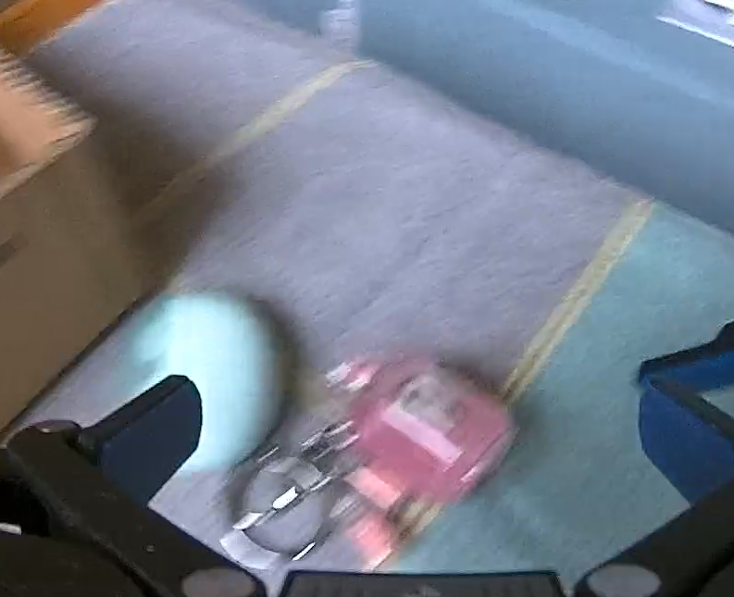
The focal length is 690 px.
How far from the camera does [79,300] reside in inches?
8.10

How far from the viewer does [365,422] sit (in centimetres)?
13.5

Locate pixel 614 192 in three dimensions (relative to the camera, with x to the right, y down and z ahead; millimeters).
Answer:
(100, -42, 266)

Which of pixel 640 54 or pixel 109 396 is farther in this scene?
pixel 640 54

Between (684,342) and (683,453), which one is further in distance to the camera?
(684,342)

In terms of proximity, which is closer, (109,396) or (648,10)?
(109,396)

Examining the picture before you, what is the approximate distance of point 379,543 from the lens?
0.621ft

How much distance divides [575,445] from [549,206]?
0.100 meters

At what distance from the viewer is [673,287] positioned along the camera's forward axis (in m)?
0.236

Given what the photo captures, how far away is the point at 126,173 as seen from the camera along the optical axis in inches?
11.00

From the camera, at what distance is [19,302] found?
18.5cm

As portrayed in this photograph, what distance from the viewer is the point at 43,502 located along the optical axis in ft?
0.270

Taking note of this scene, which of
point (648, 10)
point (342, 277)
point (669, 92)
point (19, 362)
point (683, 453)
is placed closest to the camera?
point (683, 453)

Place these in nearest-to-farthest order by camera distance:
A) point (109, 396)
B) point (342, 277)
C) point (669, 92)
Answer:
point (109, 396) → point (342, 277) → point (669, 92)

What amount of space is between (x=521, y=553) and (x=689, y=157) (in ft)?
1.418

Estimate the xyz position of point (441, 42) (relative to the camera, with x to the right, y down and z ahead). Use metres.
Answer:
(0.069, -0.241, 0.617)

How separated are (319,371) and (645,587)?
16.7 cm

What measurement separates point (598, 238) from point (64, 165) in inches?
7.40

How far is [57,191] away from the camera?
0.583ft

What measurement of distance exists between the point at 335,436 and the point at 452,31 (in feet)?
1.625

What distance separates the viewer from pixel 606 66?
0.517m

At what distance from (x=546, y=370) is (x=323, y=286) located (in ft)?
0.269

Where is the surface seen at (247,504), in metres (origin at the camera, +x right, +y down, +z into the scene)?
(-0.036, 0.062, 0.198)
